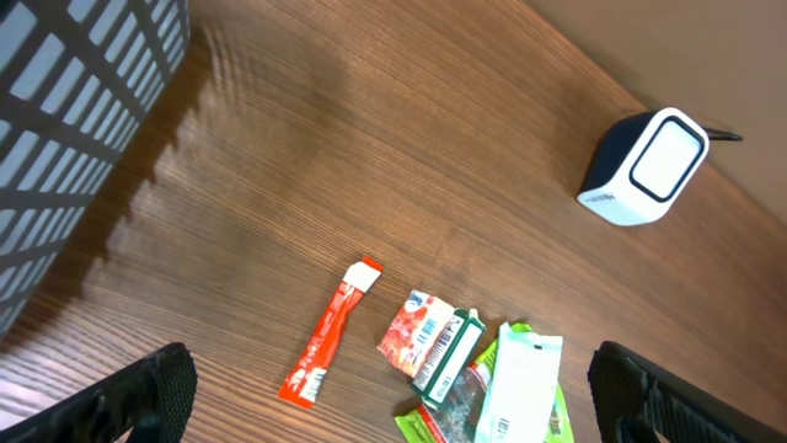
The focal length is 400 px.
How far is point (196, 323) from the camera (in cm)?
35.3
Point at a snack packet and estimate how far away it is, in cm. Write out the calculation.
Pixel: (419, 321)
Edges: (393, 366), (435, 296)
Apparent size = √((435 - 393)² + (366 - 296)²) = 82 px
Actual size ≈ 7.4 cm
Distance from the camera = focal length · actual size / apparent size = 400 · 7.4 / 82 = 36.1 cm
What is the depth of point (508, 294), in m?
0.460
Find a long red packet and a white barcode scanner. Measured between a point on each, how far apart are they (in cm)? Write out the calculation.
Long red packet: at (299, 391), depth ≈ 37.4 cm
White barcode scanner: at (652, 151), depth ≈ 43.3 cm
Difference across the image ≈ 44.0 cm
Depth difference = 43.3 - 37.4 = 5.9 cm
Total distance = √(difference across the image² + depth difference²) = √(44.0² + 5.9²) = 44.4 cm
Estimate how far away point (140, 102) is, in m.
0.274
